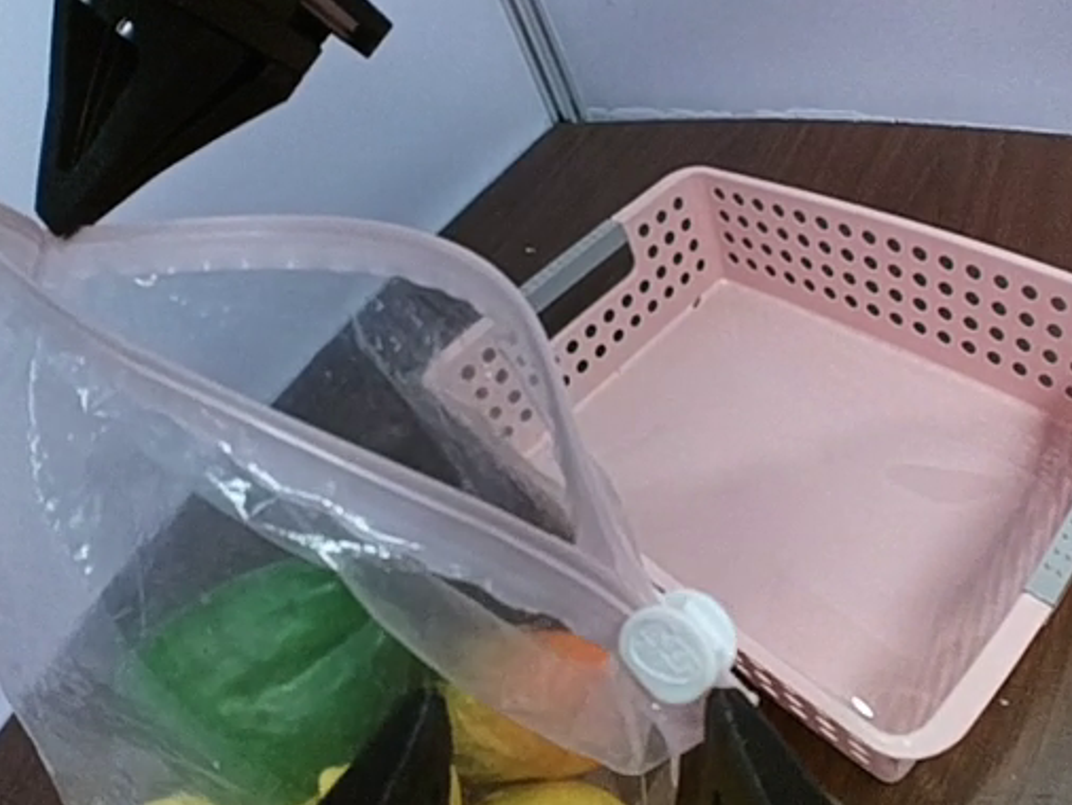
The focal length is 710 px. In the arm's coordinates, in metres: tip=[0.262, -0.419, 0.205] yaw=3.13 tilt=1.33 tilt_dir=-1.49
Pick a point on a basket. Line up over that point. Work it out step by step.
Basket: pixel (863, 424)
Going straight down, the gripper lands: below the image
Gap right in the image ≈ 0.086 m
Gap up in the image ≈ 0.202 m
Image right, in the arm's axes = (cos(yaw), sin(yaw)) = (cos(3.13), sin(3.13)) = (-1.000, 0.012)
Image up, in the arm's axes = (-sin(yaw), cos(yaw)) = (-0.012, -1.000)
Move = gap right * image right + gap up * image up = 0.086 * (-1.000, 0.012) + 0.202 * (-0.012, -1.000) = (-0.088, -0.201) m
New position = tip + move = (0.262, -0.419) + (-0.088, -0.201) = (0.174, -0.620) m
Distance to move = sqrt((-0.088)^2 + (-0.201)^2) = 0.219 m
Already lined up (within 0.02 m)? 0.219 >= 0.02, so no
